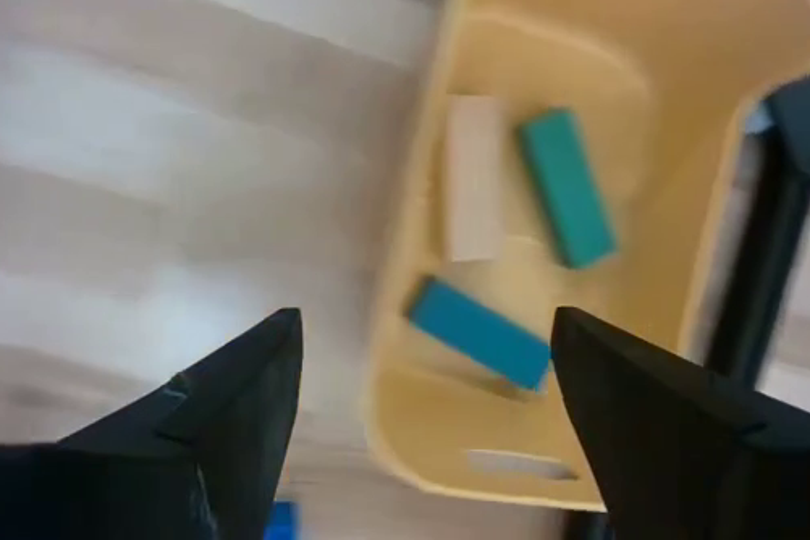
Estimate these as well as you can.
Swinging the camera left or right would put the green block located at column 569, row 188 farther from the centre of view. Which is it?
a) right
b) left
b) left
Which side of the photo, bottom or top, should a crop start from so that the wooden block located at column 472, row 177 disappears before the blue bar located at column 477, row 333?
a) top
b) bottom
a) top
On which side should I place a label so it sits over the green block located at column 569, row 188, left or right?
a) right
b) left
a) right
